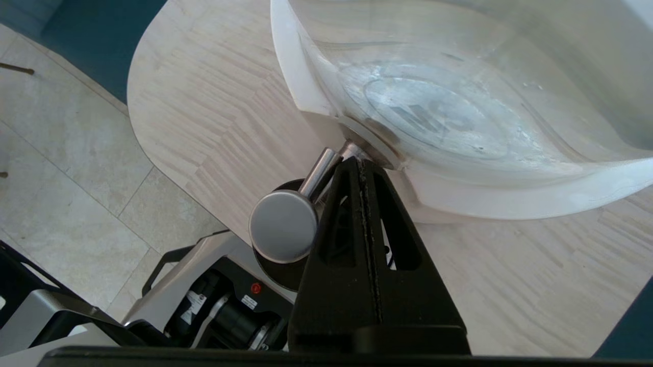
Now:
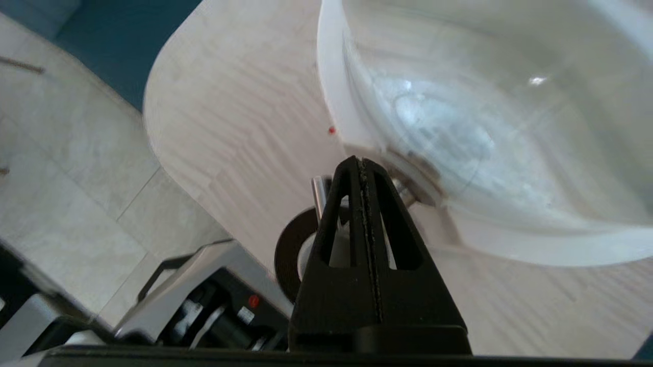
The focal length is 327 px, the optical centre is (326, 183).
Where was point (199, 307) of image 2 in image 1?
[202, 297]
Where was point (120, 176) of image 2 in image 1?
[118, 173]
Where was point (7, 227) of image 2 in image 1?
[11, 230]
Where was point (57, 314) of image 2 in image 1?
[59, 308]
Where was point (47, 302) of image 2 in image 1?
[49, 297]
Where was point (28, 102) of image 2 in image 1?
[21, 104]
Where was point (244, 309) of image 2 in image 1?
[246, 297]
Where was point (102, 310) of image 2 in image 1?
[110, 305]
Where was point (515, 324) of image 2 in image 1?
[503, 293]
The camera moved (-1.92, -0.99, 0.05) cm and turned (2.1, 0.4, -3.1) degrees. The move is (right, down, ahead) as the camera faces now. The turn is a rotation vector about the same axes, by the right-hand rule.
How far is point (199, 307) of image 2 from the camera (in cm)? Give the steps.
In image 1: (202, 297)
Lens distortion: small
Without the rotation = (202, 297) rotated by (-2.1, -0.4, 3.1) degrees = (191, 304)
Parallax in x = 191 − 199 = -8 px, too small to triangulate
Depth ≈ 94.0 cm
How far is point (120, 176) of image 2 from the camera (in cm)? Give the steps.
In image 1: (118, 173)
Lens distortion: small
Without the rotation = (118, 173) rotated by (-2.1, -0.4, 3.1) degrees = (116, 174)
Parallax in x = 116 − 120 = -4 px, too small to triangulate
Depth ≈ 133.3 cm
